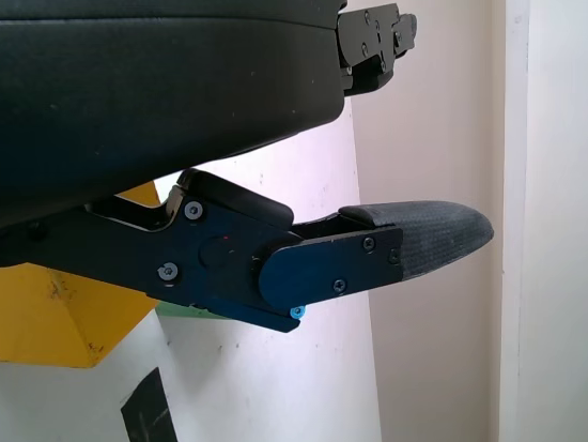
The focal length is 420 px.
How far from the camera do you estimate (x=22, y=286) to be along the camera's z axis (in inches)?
4.45

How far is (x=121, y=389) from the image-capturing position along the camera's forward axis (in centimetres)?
19.2

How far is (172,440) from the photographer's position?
0.225 metres

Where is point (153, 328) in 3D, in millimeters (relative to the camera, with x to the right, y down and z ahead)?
(-71, 54, 215)

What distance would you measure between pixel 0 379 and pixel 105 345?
0.152 feet

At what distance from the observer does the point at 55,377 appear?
0.158 meters

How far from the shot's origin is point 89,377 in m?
0.174

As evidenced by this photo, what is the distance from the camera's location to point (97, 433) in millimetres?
177

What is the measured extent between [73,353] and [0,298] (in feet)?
0.082

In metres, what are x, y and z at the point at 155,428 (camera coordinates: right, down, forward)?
(-0.069, 0.103, 0.213)

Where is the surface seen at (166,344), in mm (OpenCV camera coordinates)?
(-67, 65, 225)

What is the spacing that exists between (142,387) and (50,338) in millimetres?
98

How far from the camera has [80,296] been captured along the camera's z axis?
116 mm

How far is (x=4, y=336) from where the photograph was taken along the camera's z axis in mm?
124

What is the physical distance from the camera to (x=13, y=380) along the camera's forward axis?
0.468 feet
